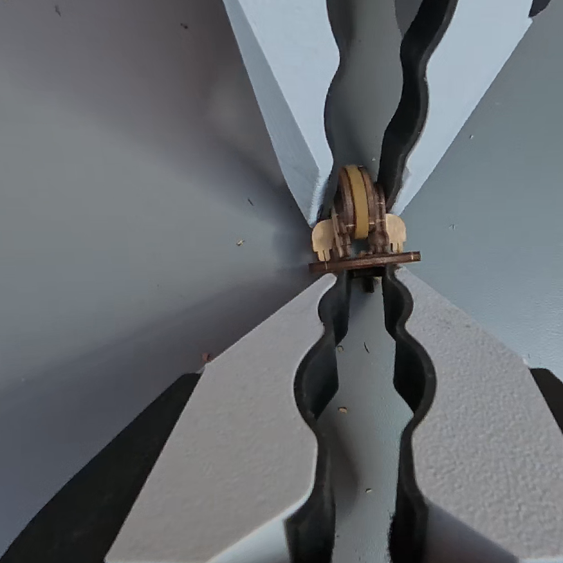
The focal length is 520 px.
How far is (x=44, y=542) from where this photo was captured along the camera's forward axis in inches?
2.78

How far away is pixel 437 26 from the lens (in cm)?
11.4

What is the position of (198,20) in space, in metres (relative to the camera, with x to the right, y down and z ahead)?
(-0.023, -0.079, 0.173)

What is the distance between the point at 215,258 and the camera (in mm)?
158

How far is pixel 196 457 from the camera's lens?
8.0cm

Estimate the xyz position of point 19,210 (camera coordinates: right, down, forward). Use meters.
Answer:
(-0.069, -0.018, 0.159)

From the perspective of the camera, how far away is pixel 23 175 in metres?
0.161

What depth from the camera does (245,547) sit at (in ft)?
0.215

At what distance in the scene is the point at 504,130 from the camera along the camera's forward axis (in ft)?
0.557

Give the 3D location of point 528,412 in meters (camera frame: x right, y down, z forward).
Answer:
(0.041, 0.022, 0.079)

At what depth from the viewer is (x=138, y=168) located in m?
0.163

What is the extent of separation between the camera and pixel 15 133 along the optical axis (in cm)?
16.4

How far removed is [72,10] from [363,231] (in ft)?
0.358
